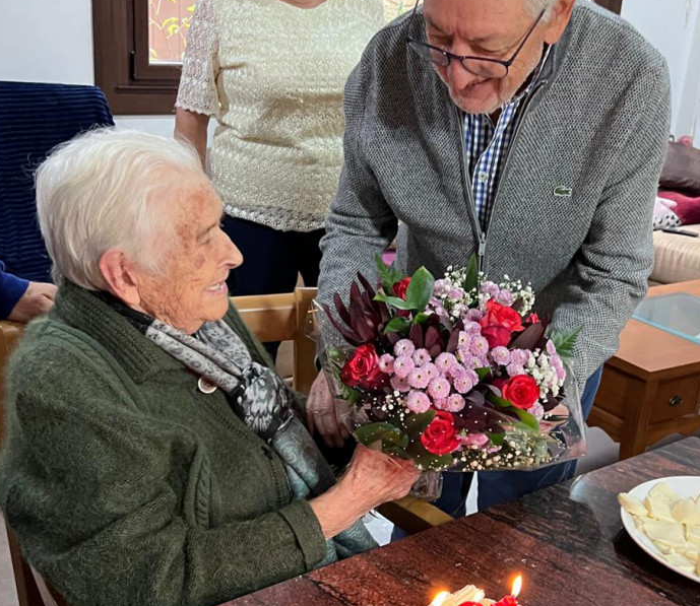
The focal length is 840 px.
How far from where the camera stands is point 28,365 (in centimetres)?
111

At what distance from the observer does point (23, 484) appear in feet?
3.67

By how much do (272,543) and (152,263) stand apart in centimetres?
43

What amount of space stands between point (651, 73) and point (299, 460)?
87 centimetres

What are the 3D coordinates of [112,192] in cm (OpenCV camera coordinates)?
(-34, -16, 120)

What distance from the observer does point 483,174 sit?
1457 millimetres

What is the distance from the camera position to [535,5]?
1168mm

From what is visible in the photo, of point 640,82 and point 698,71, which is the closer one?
point 640,82

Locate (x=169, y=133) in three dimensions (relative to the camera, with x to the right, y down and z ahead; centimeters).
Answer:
(-84, -79, 393)

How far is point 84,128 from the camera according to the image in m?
3.26

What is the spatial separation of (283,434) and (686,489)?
656mm

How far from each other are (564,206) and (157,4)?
2.91 metres

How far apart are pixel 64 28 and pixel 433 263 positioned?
2607 millimetres

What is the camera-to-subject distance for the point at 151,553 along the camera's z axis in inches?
42.5

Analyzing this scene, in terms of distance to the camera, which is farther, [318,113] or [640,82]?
[318,113]

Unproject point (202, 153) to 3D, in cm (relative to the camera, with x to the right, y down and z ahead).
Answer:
(-43, -43, 244)

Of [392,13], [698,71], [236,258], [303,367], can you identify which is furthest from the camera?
[698,71]

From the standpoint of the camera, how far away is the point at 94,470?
1.06 metres

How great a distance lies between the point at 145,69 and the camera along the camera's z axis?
12.3 feet

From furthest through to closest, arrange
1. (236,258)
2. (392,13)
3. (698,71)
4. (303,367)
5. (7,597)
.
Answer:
(698,71), (392,13), (7,597), (303,367), (236,258)

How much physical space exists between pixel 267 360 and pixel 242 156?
889 mm

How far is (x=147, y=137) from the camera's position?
128cm
